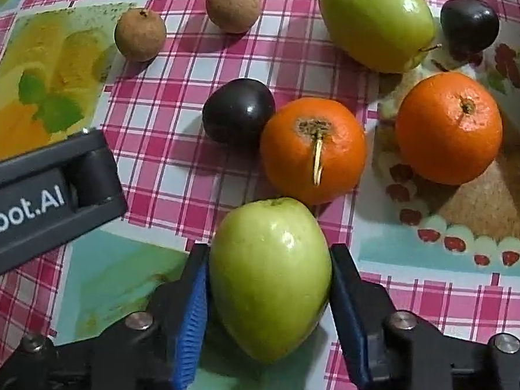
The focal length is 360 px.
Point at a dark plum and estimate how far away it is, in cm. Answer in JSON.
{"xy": [236, 112], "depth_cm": 12.9}
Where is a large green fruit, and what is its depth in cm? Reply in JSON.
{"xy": [376, 15], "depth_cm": 11.5}
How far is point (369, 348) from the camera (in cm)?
6.8
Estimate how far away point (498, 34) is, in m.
0.139
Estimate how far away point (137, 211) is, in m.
0.147
